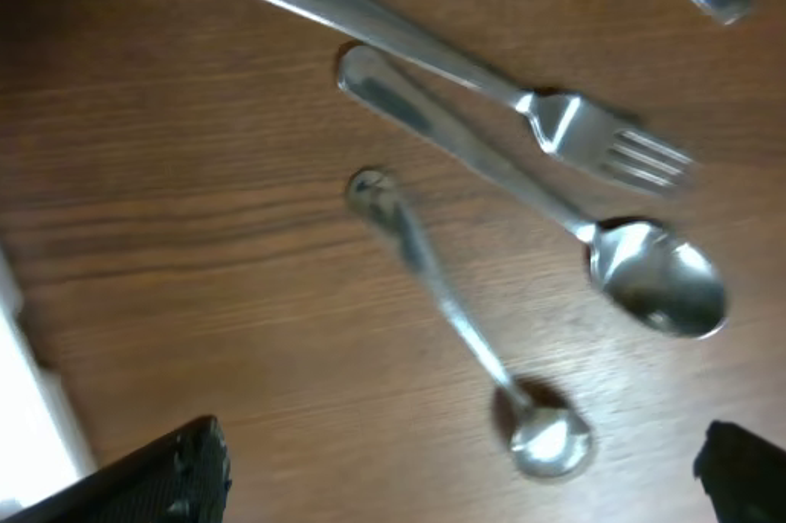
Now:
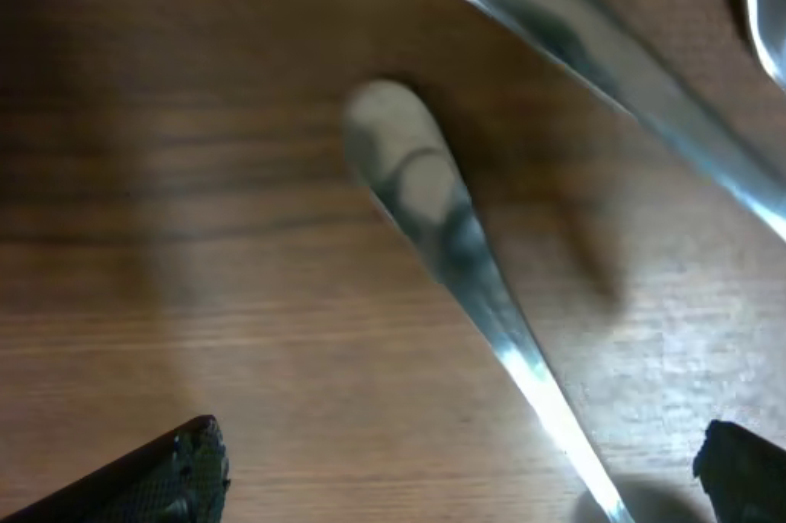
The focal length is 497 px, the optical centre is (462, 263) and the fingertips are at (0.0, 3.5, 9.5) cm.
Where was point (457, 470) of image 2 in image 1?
[421, 385]
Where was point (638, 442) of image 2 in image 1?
[520, 353]
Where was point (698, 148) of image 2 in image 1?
[520, 190]
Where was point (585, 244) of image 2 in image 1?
[477, 242]
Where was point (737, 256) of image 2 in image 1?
[553, 242]
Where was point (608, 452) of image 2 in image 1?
[504, 361]
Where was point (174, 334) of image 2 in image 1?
[250, 318]
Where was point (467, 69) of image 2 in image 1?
[410, 161]
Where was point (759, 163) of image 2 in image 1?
[552, 195]
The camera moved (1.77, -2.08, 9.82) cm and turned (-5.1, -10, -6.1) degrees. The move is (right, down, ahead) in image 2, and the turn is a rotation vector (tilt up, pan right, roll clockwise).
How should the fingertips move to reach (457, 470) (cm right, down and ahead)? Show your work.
Match in image 1: (421, 385)
Lens distortion: small
Without the rotation = (421, 385) rotated by (5.1, 10, 6.1) degrees = (498, 338)
Parallax in y = 338 - 470 = -132 px
Pixels from centre = 338 - 263 = 75 px
Depth = (focal length * move down - pixels from centre * move ahead) / parallax = (497 * (-2.08) - 75 * 9.82) / (-132) = (-1033.76 - 736.5) / (-132) = -1770.26 / (-132) = 13.4 cm
Right of the camera = (x - centre x) * depth / focal length = (457 - 462) * 13.4 / 497 = -0.1 cm
Down from the camera = (y - centre y) * depth / focal length = (470 - 263) * 13.4 / 497 = 5.6 cm
From the fingertips = (right, down, depth) - fingertips = (-0.1, 5.6, 13.4) - (0.0, 3.5, 9.5) = (-0.1, 2.1, 3.9) cm
Between the fingers? no
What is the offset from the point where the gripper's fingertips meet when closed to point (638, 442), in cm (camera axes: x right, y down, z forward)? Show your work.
Match in image 1: (520, 353)
Lens distortion: small
Without the rotation = (520, 353) rotated by (5.1, 10, 6.1) degrees = (601, 321)
Parallax in y = 321 - 442 = -121 px
Pixels from centre = 321 - 263 = 58 px
Depth = (focal length * move down - pixels from centre * move ahead) / parallax = (497 * (-2.08) - 58 * 9.82) / (-121) = (-1033.76 - 569.56) / (-121) = -1603.32 / (-121) = 13.3 cm
Right of the camera = (x - centre x) * depth / focal length = (638 - 462) * 13.3 / 497 = 4.7 cm
Down from the camera = (y - centre y) * depth / focal length = (442 - 263) * 13.3 / 497 = 4.8 cm
From the fingertips = (right, down, depth) - fingertips = (4.7, 4.8, 13.3) - (0.0, 3.5, 9.5) = (4.7, 1.3, 3.8) cm
Between the fingers? no
